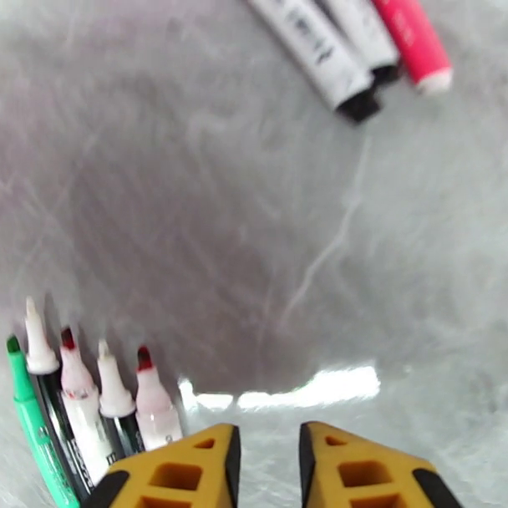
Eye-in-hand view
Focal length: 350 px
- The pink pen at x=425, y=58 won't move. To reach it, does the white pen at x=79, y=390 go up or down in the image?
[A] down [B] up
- [B]
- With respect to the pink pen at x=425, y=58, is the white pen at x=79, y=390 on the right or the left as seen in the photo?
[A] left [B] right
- [A]
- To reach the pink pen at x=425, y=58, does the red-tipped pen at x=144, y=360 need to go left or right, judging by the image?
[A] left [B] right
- [B]
